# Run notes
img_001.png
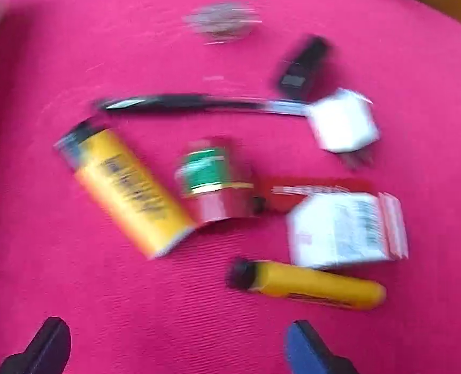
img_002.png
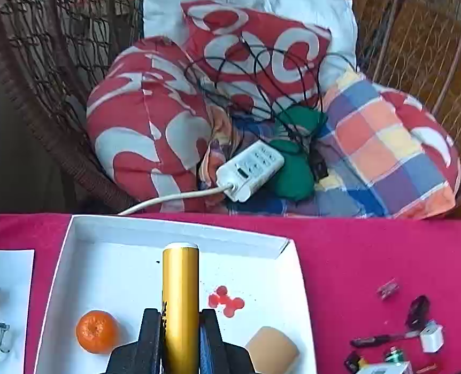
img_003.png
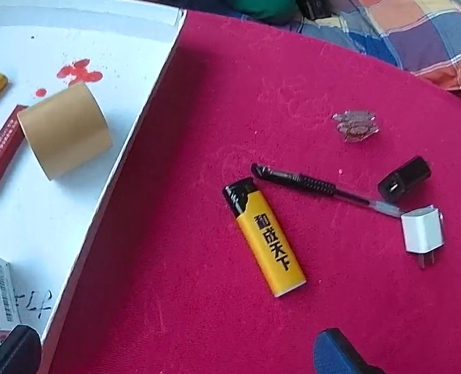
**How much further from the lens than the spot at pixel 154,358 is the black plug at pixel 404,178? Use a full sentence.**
The black plug at pixel 404,178 sits deeper in the scene than the spot at pixel 154,358, by 2.6 in.

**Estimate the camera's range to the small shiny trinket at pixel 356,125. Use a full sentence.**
In camera coordinates, the small shiny trinket at pixel 356,125 has a depth of 10.3 in.

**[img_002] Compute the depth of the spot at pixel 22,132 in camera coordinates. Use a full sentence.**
Measured from the camera, the spot at pixel 22,132 is 28.9 in away.

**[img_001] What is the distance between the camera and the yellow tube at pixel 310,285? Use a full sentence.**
Looking through the camera, the yellow tube at pixel 310,285 is about 6.1 in away.

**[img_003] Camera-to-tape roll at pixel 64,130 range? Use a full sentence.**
From where the picture was taken, the tape roll at pixel 64,130 is about 7.1 in away.

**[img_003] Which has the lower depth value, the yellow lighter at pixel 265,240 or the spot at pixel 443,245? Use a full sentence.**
For the yellow lighter at pixel 265,240 versus the spot at pixel 443,245, closer to the camera is the yellow lighter at pixel 265,240.

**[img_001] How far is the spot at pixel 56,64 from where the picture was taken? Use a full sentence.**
The scene depth at the spot at pixel 56,64 is 7.5 in.

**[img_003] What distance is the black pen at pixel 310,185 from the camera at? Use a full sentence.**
The black pen at pixel 310,185 sits 9.4 in from the camera.

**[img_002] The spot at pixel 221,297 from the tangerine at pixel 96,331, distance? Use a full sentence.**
The vector from the spot at pixel 221,297 to the tangerine at pixel 96,331 has a length of 5.7 in.

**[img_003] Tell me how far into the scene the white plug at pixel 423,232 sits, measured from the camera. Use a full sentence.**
Looking through the camera, the white plug at pixel 423,232 is about 8.7 in away.

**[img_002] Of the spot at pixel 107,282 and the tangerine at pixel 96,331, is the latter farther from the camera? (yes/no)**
no

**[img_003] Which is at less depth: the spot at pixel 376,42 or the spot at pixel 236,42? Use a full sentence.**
Between the spot at pixel 376,42 and the spot at pixel 236,42, the one more in the foreground is the spot at pixel 236,42.

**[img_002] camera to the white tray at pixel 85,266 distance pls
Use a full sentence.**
The white tray at pixel 85,266 appears at a camera distance of 12.9 in.

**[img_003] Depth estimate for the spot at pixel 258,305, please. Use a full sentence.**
The distance between the lens and the spot at pixel 258,305 is 7.9 in.

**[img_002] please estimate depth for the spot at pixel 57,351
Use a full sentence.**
Looking through the camera, the spot at pixel 57,351 is about 9.9 in away.

